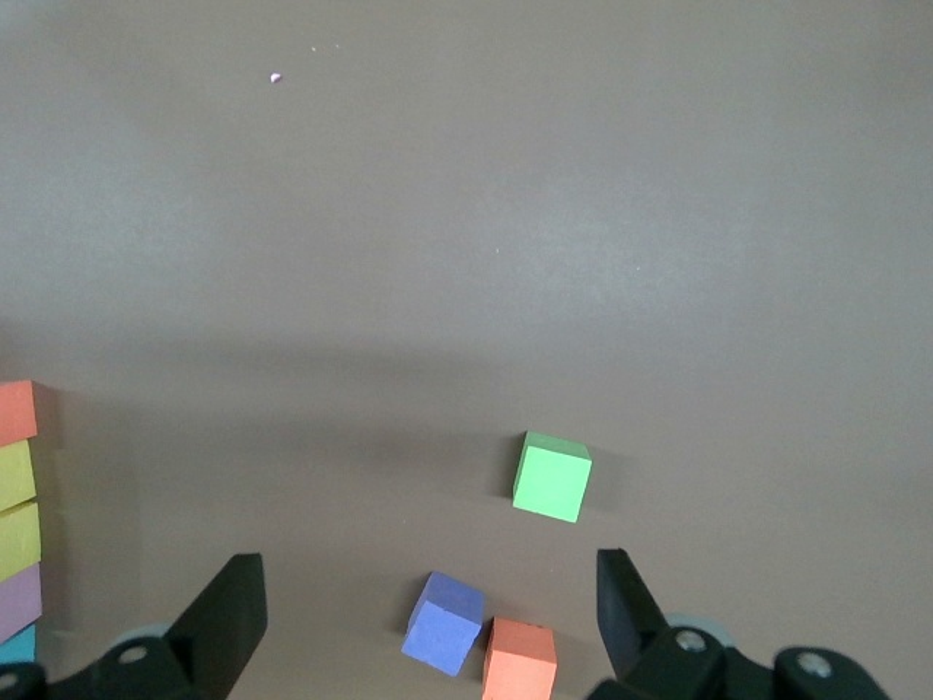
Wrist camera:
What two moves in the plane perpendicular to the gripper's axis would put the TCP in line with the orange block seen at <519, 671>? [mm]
61 mm to the right, 284 mm down
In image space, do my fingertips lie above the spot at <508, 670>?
yes
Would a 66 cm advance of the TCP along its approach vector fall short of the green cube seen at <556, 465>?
no
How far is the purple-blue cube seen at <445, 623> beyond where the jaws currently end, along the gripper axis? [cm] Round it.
34 cm
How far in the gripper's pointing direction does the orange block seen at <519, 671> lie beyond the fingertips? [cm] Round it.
34 cm
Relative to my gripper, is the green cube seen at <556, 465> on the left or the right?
right
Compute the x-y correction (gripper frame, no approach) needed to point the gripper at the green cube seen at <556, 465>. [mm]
92 mm to the right, 83 mm down
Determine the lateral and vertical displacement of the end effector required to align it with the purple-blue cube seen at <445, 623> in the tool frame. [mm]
9 mm to the left, 235 mm down
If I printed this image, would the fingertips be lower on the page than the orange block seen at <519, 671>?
no
